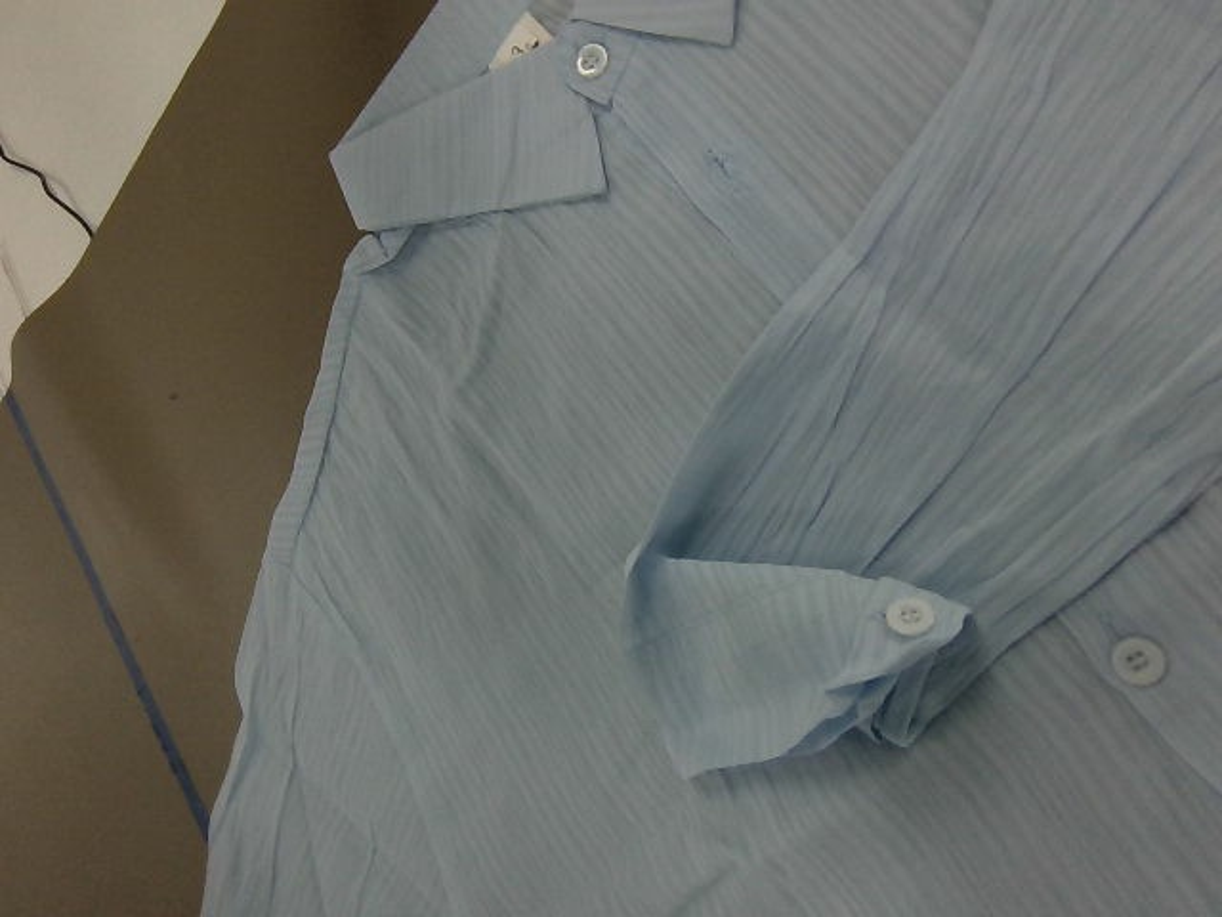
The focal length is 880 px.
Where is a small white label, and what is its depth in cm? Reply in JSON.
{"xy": [527, 37], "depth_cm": 33.7}
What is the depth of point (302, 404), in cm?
40.1
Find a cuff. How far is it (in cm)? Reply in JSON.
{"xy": [766, 660], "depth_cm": 26.9}
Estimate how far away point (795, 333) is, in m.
0.277
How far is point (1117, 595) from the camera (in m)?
0.234
